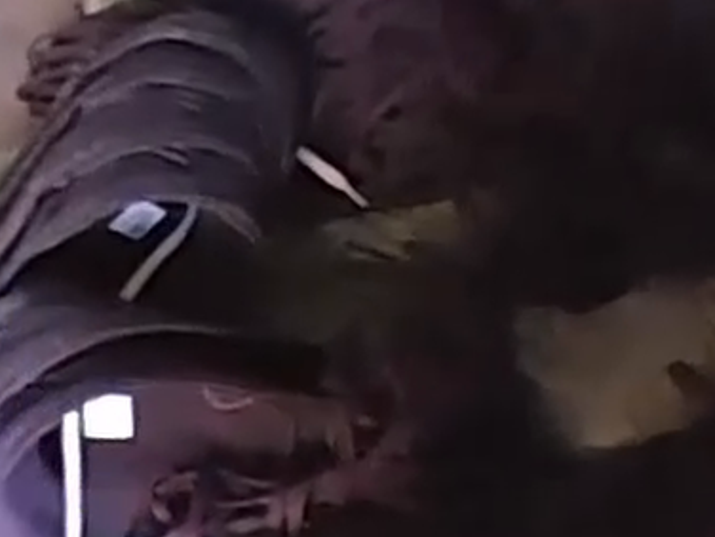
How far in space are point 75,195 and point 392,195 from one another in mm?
238

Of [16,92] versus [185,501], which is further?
[16,92]

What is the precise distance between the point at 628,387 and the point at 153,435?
29.0cm

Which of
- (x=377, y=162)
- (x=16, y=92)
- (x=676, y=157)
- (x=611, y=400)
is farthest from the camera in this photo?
(x=16, y=92)

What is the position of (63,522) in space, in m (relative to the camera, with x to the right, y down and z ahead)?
(-0.178, 0.154, 0.852)

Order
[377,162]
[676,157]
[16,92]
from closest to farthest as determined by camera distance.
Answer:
[676,157]
[377,162]
[16,92]

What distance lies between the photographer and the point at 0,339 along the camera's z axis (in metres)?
0.792

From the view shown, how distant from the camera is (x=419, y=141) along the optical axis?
95.2 centimetres

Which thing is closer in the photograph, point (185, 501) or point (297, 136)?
point (185, 501)

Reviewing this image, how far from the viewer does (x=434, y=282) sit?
3.102 ft

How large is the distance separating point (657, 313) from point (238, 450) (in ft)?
0.882

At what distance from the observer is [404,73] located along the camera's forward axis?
94.3 cm

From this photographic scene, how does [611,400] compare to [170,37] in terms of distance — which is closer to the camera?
[611,400]

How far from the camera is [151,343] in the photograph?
788mm

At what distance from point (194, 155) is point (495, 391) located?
22.9 centimetres

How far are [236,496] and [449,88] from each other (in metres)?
0.310

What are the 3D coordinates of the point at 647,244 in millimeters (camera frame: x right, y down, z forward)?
(188, -15, 901)

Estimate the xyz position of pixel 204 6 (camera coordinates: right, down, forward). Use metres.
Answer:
(-0.103, -0.176, 0.946)

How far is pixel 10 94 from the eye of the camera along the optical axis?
1.078 metres

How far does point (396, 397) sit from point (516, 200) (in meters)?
0.189

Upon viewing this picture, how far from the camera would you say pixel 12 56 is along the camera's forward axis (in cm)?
112.7

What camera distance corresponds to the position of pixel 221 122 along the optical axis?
85.4cm

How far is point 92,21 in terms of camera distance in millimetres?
1042
